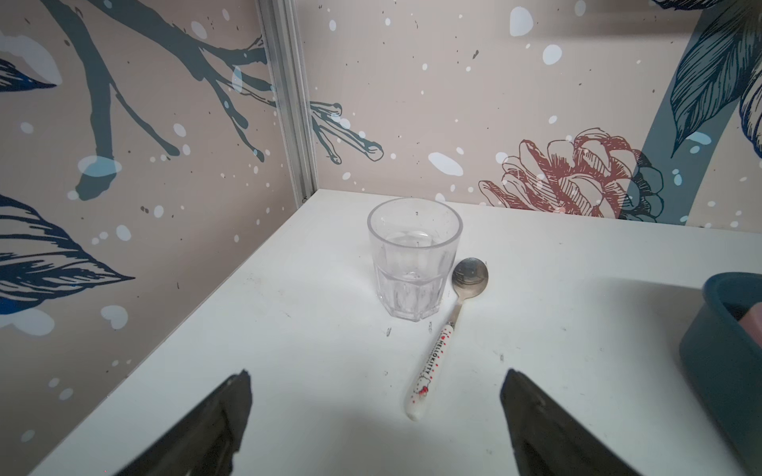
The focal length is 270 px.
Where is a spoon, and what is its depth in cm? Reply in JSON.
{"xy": [469, 273], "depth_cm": 28.3}
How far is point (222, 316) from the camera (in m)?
0.273
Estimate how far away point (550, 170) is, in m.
0.437
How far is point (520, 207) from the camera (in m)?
0.471
